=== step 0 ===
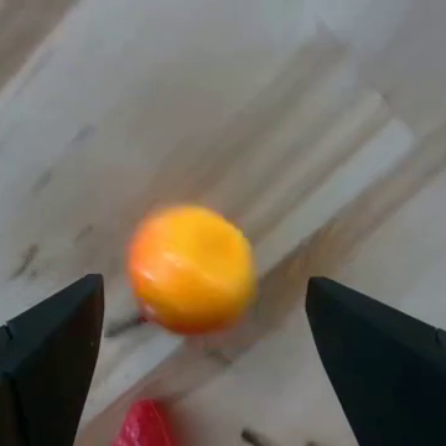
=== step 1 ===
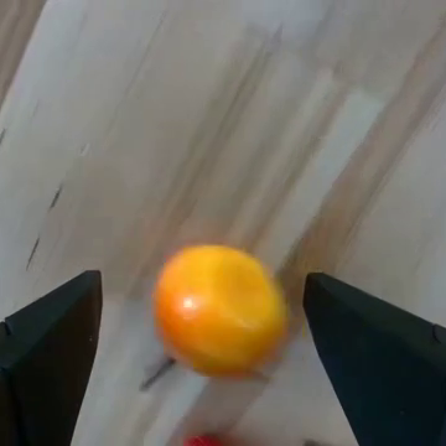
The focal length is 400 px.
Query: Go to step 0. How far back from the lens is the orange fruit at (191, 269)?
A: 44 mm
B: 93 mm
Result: B
